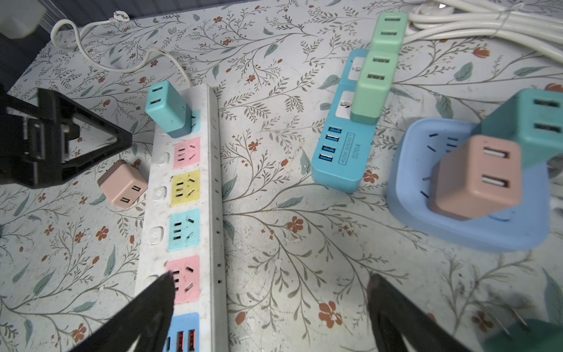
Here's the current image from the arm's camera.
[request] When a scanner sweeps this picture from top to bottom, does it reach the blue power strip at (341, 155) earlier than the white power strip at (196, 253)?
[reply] yes
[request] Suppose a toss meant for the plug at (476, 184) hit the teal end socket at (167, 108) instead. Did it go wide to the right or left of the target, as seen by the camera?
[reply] left
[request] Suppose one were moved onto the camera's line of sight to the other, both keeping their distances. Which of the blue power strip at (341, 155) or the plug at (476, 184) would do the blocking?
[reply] the plug
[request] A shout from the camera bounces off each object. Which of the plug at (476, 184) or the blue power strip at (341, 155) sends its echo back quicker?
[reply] the plug
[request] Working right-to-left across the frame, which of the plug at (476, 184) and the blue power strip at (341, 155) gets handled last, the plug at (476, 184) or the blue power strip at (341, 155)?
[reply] the blue power strip
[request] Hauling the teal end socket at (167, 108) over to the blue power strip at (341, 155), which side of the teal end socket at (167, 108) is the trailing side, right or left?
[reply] left
